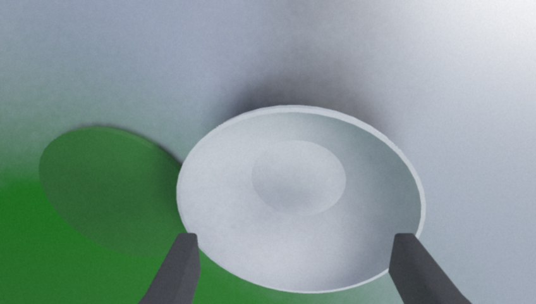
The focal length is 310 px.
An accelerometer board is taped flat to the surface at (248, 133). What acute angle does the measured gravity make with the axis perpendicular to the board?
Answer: 38°
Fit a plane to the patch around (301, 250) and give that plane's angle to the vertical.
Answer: 52°
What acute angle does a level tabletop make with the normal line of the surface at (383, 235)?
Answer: 41°
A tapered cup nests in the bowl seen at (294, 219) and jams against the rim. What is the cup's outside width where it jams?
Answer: 10.8 centimeters
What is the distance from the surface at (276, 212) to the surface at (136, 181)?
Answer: 8.4 centimeters
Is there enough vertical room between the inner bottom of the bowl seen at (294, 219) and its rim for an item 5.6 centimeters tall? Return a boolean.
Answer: false
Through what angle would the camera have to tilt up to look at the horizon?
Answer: 56°
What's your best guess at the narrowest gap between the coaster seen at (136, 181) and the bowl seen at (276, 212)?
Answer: 1.8 centimeters
